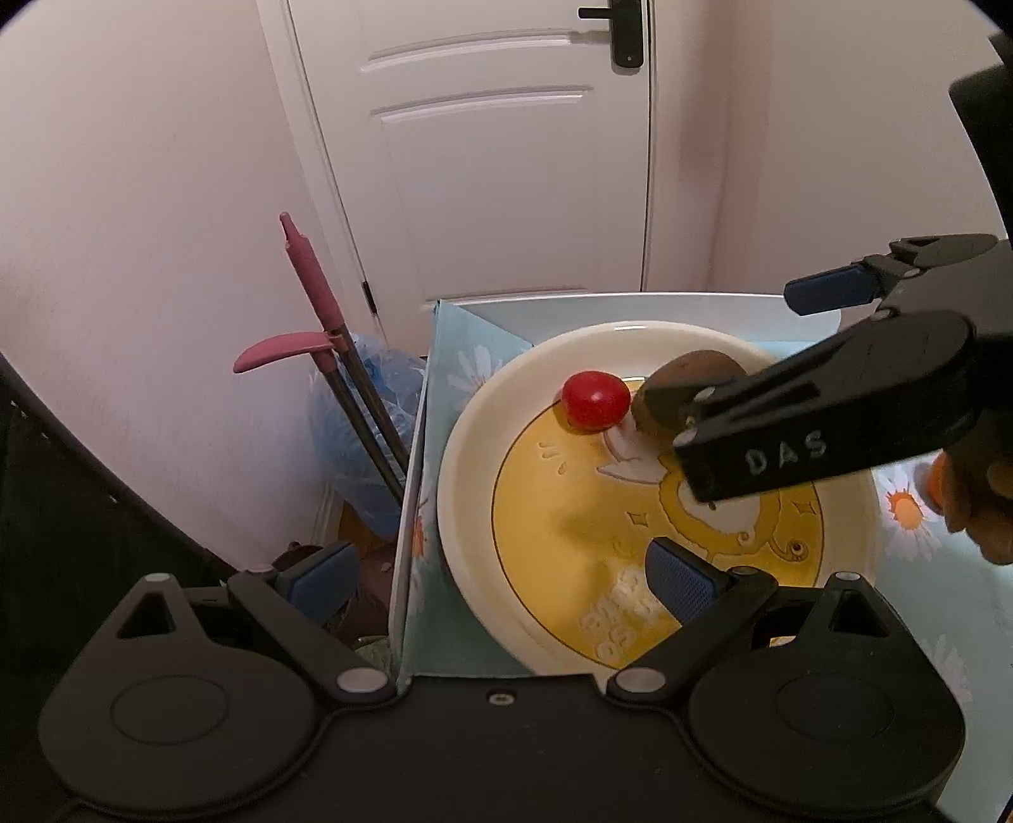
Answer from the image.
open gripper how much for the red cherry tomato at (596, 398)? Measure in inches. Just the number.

1.3

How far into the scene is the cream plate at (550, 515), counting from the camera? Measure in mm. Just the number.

216

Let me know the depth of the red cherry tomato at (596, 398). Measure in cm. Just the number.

22.8

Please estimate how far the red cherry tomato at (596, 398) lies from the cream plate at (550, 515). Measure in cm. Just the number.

6.1

